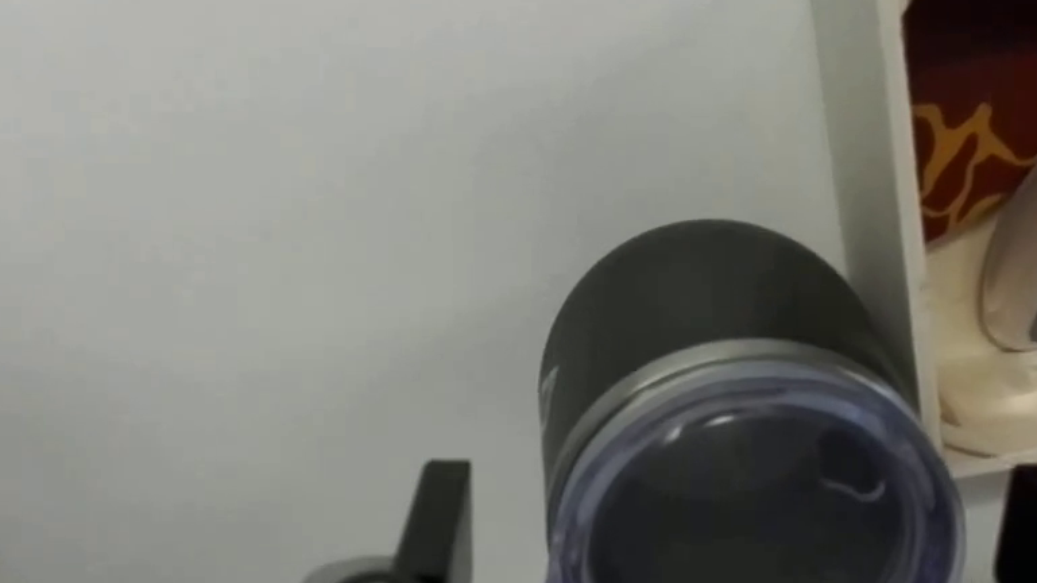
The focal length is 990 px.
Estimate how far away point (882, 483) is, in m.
0.188
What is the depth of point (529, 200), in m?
0.283
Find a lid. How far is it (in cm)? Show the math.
Position in the image: (758, 532)
Edge pixels: (553, 535), (960, 527)
Size in pixels = √((960 - 553)² + (535 - 527)²) = 407 px
Actual size ≈ 7.8 cm
Depth = focal length × actual size / size in pixels = 990 × 7.8 / 407 = 19.0 cm
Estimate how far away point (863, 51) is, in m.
0.222
